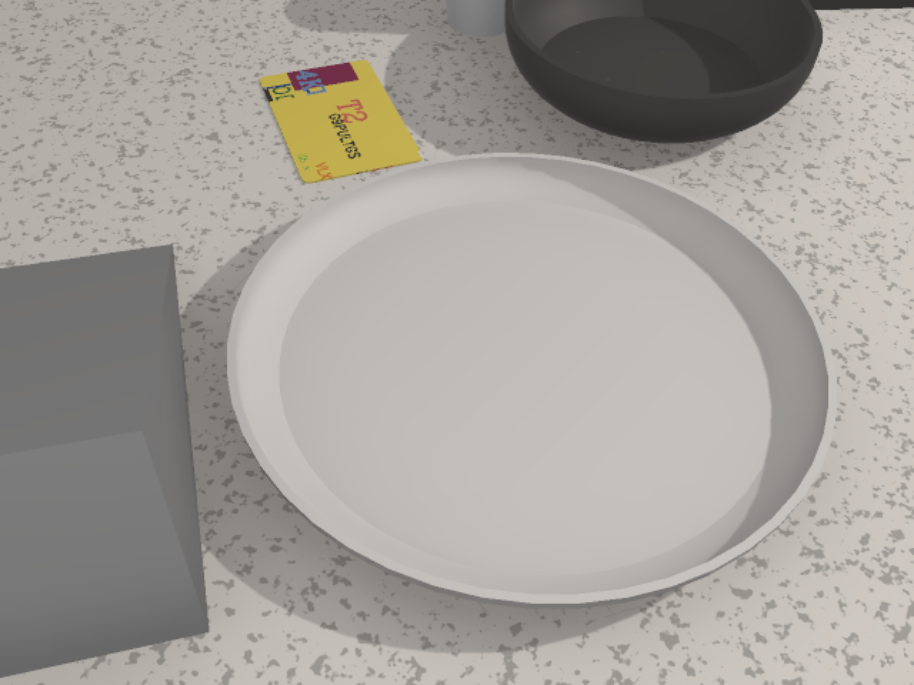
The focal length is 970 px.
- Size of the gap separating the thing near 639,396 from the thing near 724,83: 1 inch
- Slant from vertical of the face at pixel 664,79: 90 deg
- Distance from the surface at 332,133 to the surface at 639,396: 8 inches
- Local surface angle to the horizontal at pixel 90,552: 90 deg
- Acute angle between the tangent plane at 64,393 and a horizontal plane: 28 deg
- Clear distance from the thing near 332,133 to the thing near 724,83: 2 inches
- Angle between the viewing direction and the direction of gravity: 43 deg
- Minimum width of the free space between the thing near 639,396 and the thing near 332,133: 1 inch
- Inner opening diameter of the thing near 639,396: 8 inches
